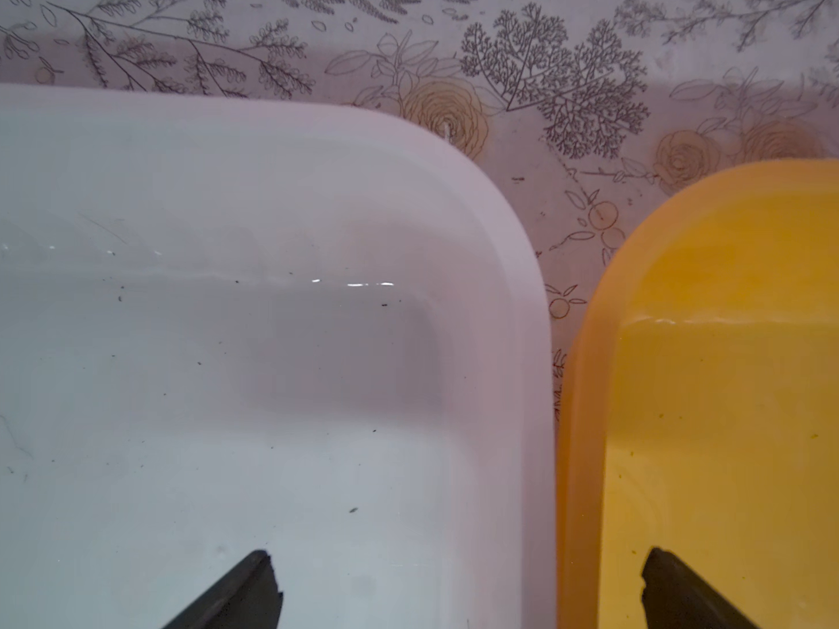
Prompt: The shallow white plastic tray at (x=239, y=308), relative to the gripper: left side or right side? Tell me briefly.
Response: I'd say left.

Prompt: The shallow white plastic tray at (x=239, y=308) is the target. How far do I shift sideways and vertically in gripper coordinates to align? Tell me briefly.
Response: Shift 89 millimeters left and 31 millimeters up.

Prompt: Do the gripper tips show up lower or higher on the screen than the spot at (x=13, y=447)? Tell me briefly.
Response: In the photo, the gripper tips appear lower than the spot at (x=13, y=447).

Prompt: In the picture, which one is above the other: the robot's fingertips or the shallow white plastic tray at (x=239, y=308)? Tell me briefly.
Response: In the picture, the shallow white plastic tray at (x=239, y=308) is above the robot's fingertips.

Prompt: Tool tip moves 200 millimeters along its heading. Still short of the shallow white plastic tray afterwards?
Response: no

